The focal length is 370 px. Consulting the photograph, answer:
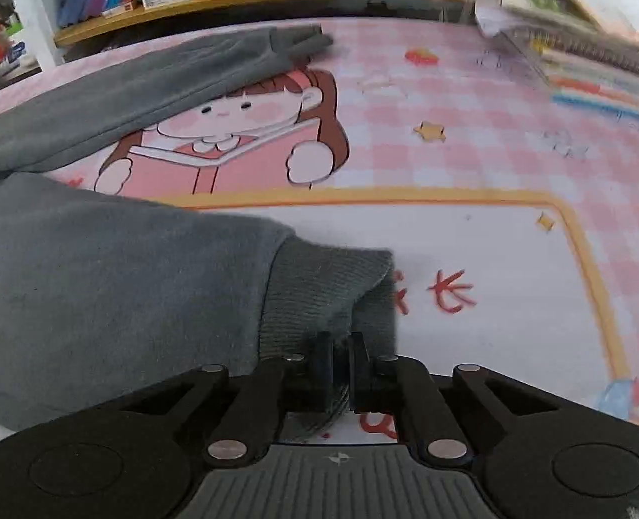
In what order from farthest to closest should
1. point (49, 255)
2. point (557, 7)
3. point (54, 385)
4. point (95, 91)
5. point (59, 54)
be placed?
point (59, 54)
point (95, 91)
point (557, 7)
point (49, 255)
point (54, 385)

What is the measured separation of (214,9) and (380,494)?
620mm

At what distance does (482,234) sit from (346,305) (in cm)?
11.5

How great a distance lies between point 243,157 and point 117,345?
0.161 m

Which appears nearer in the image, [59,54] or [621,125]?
[621,125]

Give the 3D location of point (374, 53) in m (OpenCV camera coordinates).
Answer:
(0.055, -0.214, 0.345)

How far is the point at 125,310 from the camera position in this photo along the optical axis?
0.161 metres

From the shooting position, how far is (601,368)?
0.510ft

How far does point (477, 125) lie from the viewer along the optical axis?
0.887 ft

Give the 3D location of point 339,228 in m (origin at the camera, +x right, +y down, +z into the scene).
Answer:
(0.011, -0.018, 0.218)

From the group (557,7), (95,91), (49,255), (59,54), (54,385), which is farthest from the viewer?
(59,54)

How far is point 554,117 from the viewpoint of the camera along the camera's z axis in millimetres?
279

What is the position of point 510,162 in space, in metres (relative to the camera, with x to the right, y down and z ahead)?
(0.140, -0.072, 0.244)

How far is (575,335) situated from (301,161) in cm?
20.7

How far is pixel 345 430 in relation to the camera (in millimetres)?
154

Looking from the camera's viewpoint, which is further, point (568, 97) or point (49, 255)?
point (568, 97)

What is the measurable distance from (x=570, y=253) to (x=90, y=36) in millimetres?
675

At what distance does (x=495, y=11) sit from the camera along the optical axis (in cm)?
30.0

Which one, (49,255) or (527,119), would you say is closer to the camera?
(49,255)

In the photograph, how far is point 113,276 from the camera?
0.556 ft

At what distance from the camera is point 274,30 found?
34.5 cm

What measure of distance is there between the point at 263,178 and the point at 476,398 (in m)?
0.207

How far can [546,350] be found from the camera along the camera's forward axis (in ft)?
0.546
